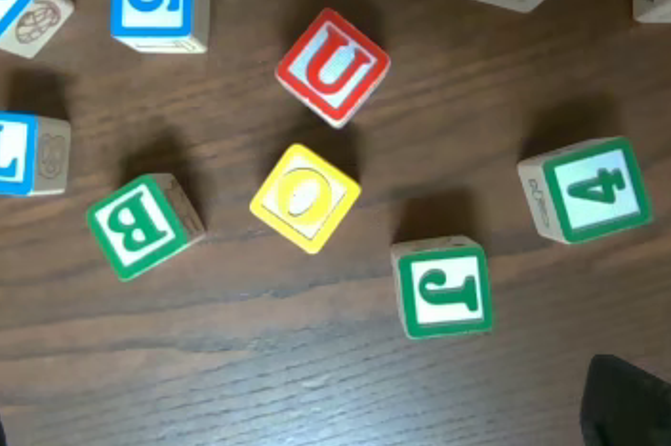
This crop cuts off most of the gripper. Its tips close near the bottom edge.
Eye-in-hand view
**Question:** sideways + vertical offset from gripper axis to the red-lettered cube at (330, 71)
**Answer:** right 0.020 m, up 0.023 m

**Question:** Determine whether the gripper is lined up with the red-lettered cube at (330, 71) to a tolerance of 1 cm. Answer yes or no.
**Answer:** no

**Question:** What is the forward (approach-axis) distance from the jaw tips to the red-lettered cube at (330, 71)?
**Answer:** 0.145 m

